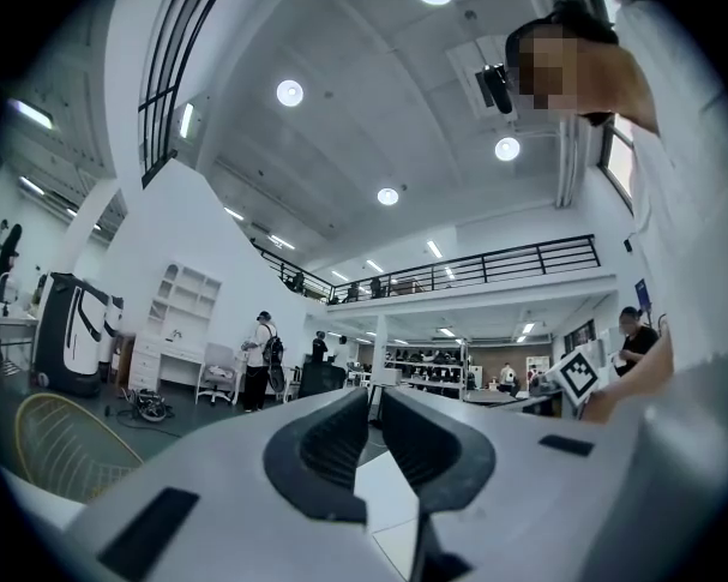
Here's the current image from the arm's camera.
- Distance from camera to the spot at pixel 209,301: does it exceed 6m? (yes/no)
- no
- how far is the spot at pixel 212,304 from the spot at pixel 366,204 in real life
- 5.34m
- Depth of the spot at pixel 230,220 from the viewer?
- 2.98m
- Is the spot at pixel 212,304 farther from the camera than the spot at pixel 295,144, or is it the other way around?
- the spot at pixel 295,144
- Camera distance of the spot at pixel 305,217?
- 6.85m
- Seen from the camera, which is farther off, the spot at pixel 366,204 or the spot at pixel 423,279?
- the spot at pixel 366,204
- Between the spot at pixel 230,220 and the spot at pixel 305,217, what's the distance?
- 4.18m
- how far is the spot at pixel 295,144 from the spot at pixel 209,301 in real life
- 4.66m
